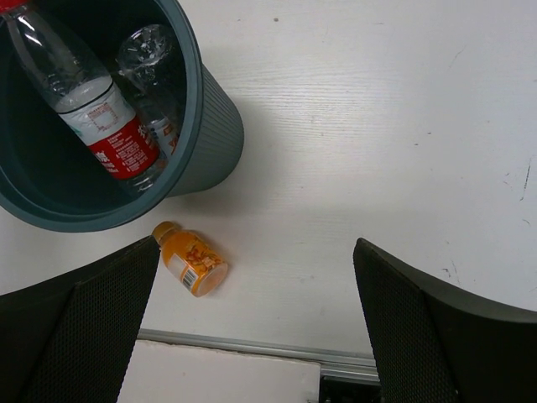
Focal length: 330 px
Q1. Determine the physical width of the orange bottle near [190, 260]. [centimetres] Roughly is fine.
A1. 6

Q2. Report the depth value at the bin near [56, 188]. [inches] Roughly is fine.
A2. 13

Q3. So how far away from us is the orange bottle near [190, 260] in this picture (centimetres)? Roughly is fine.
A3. 45

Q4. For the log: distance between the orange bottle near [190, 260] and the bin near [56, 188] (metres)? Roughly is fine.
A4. 0.18

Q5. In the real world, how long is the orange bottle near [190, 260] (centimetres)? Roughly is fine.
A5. 13

